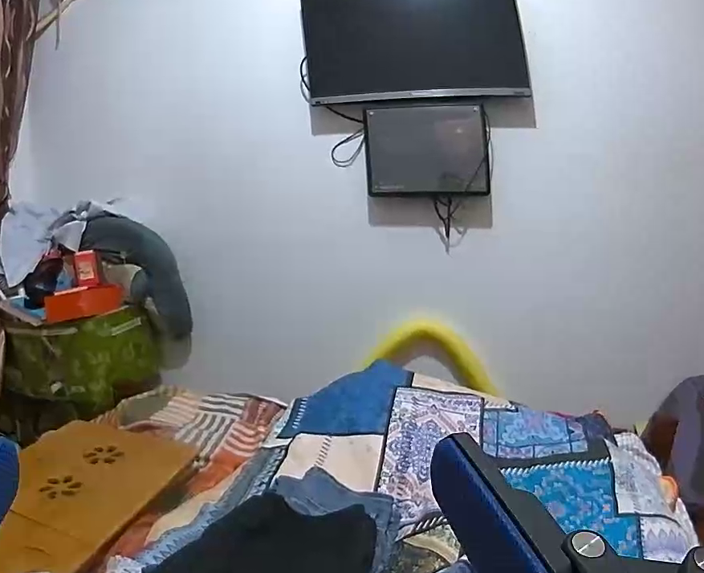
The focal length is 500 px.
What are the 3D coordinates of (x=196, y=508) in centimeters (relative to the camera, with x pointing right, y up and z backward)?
(-23.0, -35.0, -69.6)

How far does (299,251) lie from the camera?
1.723m

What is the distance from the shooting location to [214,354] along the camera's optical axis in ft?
6.043

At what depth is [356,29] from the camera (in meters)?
1.480

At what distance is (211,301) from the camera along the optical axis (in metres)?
1.809

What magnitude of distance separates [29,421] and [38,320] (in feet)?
1.743

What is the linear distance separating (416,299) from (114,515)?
47.81 inches

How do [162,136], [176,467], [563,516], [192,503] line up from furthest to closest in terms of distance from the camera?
[162,136], [176,467], [192,503], [563,516]

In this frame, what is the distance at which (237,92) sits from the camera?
1.665m

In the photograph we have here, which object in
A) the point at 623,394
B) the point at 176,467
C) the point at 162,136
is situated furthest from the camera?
the point at 162,136

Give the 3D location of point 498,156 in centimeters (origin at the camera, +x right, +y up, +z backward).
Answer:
(49.6, 41.5, -154.0)

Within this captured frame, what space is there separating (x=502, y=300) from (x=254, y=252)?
884 millimetres

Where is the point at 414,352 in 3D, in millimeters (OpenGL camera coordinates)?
(218, -219, -1677)

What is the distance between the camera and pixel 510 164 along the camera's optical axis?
153.6 cm

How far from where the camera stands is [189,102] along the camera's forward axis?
5.588ft

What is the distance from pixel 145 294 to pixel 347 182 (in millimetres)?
824

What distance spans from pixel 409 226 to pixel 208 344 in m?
0.880

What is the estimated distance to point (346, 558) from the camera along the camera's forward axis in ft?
1.515

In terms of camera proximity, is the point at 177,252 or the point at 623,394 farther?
the point at 177,252

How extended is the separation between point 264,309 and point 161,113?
2.812 ft

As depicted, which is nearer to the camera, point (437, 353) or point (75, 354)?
point (75, 354)

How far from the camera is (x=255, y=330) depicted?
1797mm

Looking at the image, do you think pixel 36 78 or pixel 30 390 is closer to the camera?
pixel 30 390
